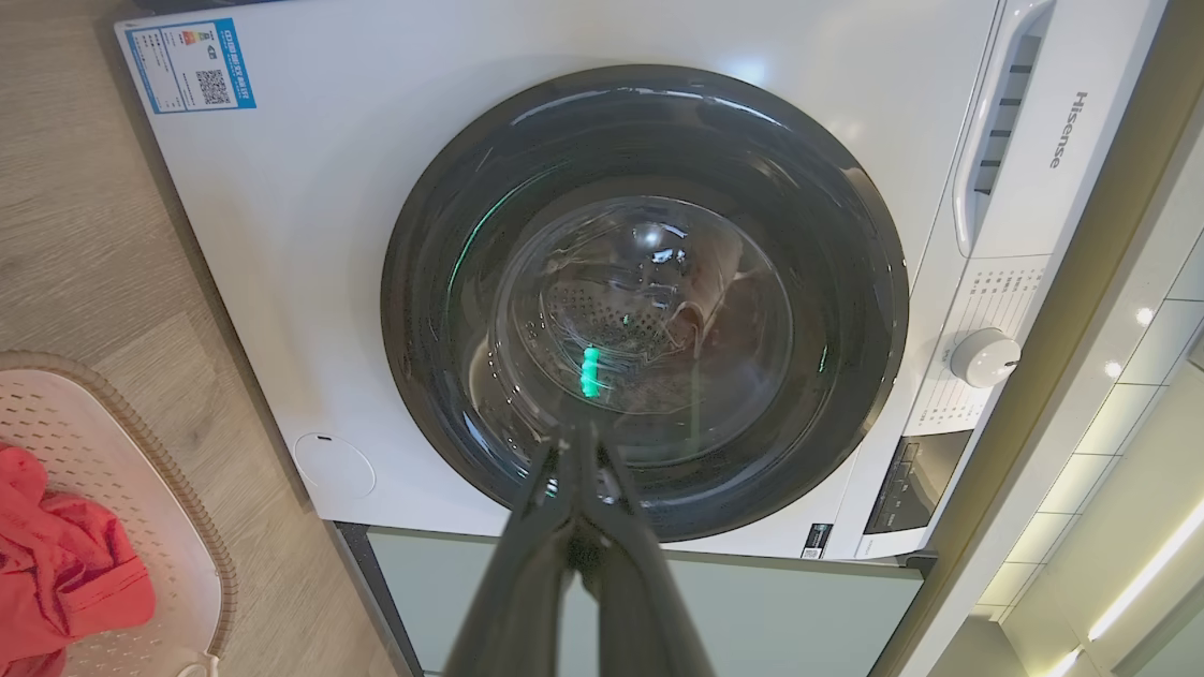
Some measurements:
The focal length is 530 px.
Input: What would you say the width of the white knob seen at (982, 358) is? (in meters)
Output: 0.055 m
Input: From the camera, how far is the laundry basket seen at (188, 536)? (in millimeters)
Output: 411 mm
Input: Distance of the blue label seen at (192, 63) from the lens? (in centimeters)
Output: 43.6 cm
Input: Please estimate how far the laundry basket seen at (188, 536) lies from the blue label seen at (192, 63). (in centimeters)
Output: 40.1 cm
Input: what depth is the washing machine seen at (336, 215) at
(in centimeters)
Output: 49.0 cm
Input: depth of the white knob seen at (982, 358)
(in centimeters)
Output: 46.2 cm
